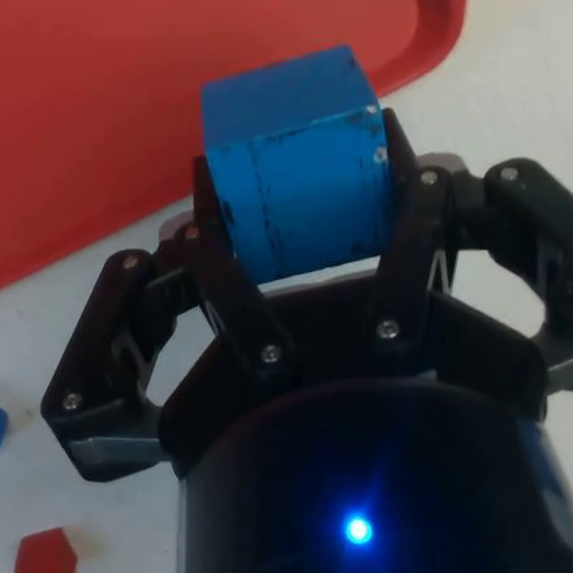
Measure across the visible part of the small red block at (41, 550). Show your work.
True size ≈ 3.4 cm
Opposite edges: (18, 550), (72, 550)
Apparent size = 72 − 18 = 54 px
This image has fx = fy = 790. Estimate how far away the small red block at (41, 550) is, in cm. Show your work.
Distance = focal length × true size / apparent size = 790 × 3.4 / 54 = 49.7 cm
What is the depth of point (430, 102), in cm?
38.6
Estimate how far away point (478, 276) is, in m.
0.436
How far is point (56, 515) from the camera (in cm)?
50.7
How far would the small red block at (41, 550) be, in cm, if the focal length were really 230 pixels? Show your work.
Distance = focal length × true size / apparent size = 230 × 3.4 / 54 = 14.5 cm
